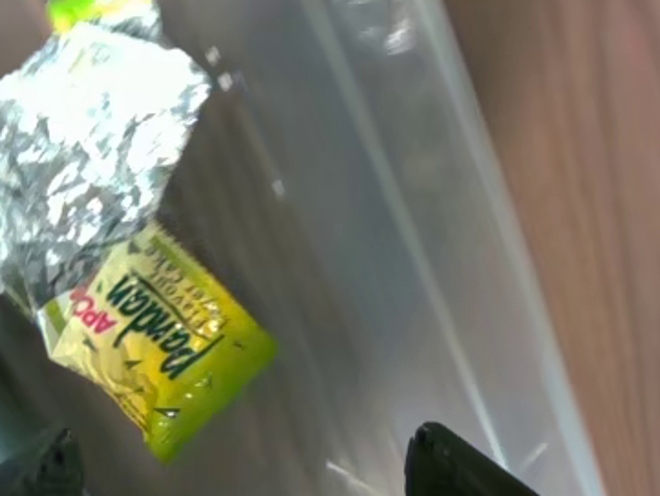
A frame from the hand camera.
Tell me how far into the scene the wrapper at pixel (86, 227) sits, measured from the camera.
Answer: 6.5 in.
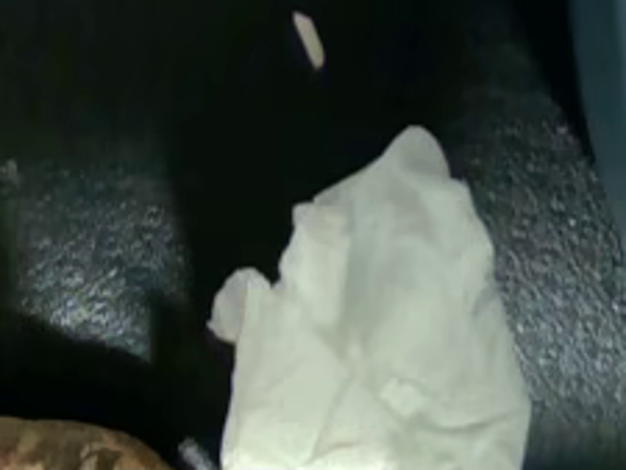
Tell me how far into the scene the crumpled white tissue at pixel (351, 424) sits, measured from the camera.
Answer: 3.6 in.
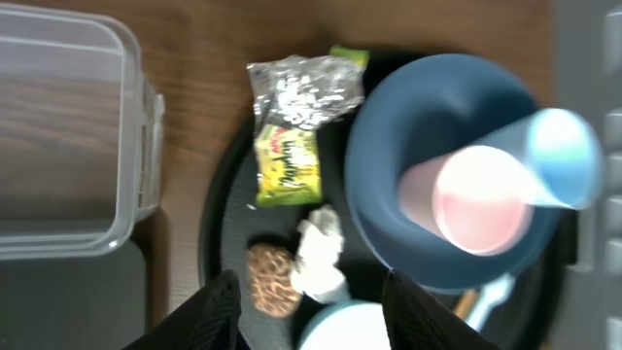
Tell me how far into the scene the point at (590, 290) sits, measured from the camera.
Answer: 11.9 in.
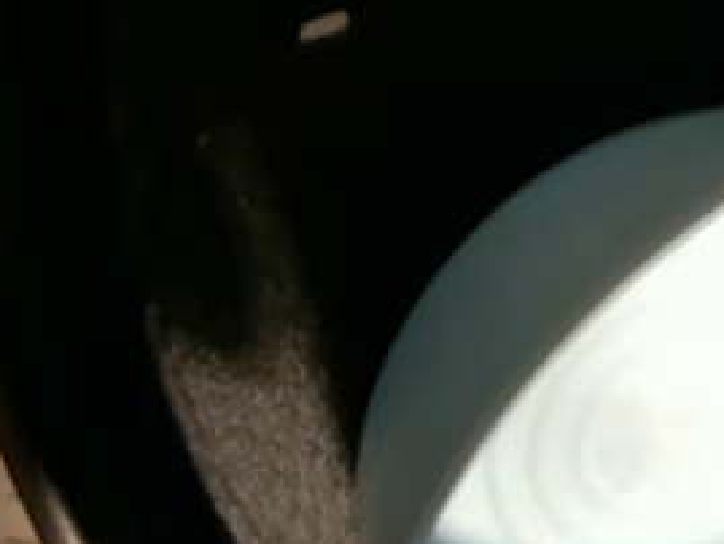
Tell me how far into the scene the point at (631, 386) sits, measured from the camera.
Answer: 5.0 in.
